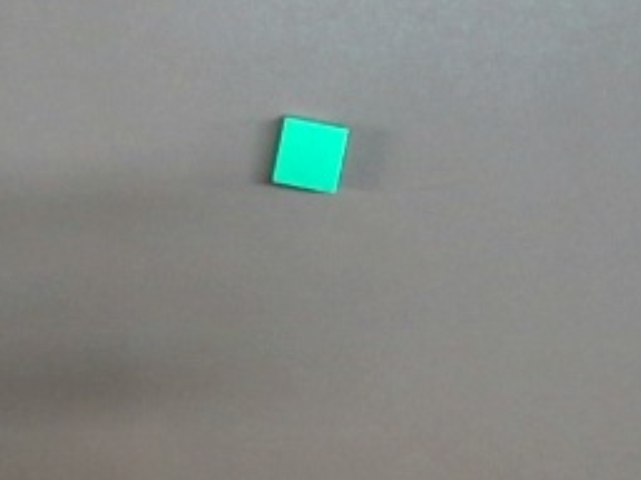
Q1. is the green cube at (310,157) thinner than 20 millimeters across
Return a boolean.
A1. False

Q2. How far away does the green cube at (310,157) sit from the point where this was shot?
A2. 524 millimeters.

